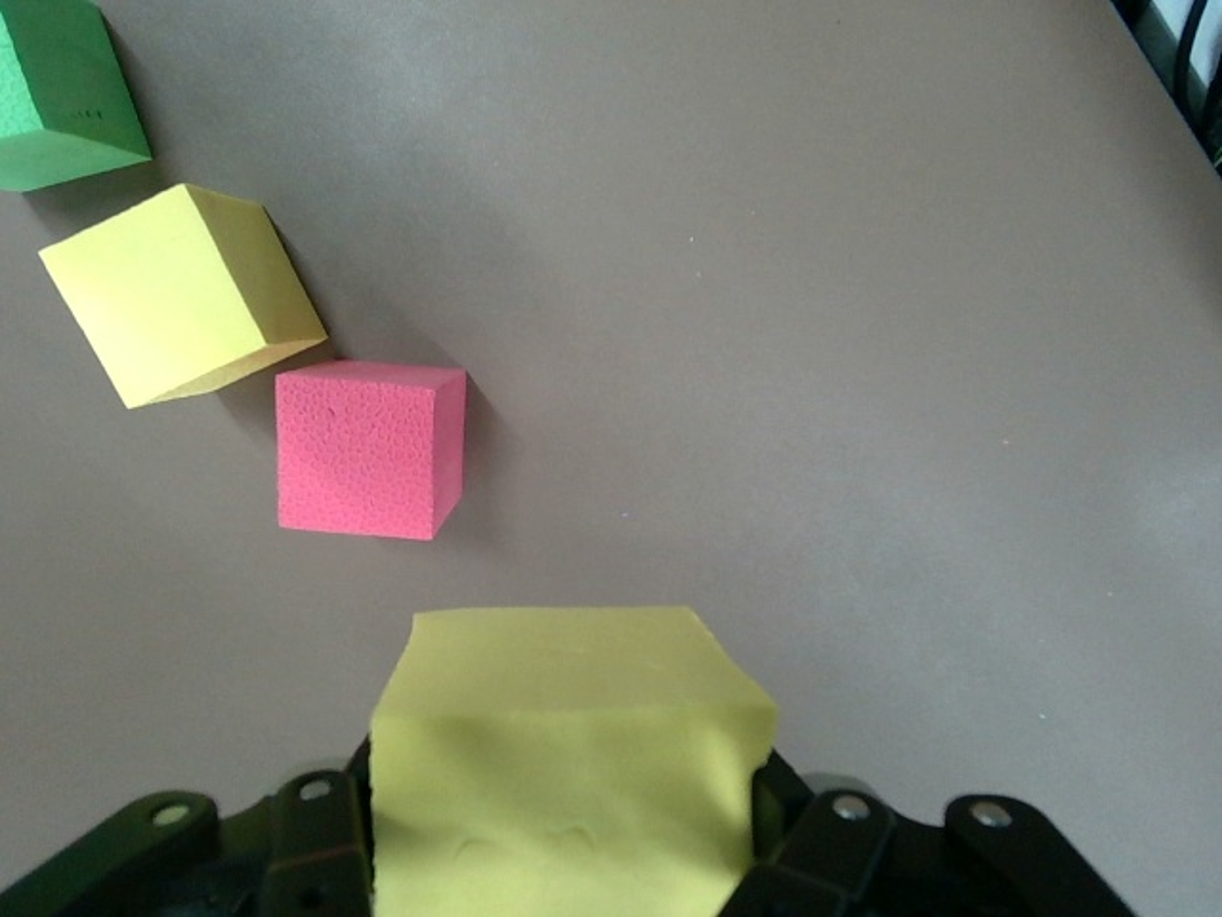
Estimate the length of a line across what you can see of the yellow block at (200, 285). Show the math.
Real size ≈ 8.1 cm
Opposite edges: (90, 339), (282, 247)
Size in the image = √((282 - 90)² + (339 - 247)²) = 213 px
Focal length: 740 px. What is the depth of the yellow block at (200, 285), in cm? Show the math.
Depth = focal length · real size / size in the image = 740 · 8.1 / 213 = 28.1 cm
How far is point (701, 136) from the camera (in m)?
0.312
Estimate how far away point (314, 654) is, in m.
0.364
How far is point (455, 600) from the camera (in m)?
0.359
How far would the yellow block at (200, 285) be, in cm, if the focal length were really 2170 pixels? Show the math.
Depth = focal length · real size / size in the image = 2170 · 8.1 / 213 = 82.5 cm
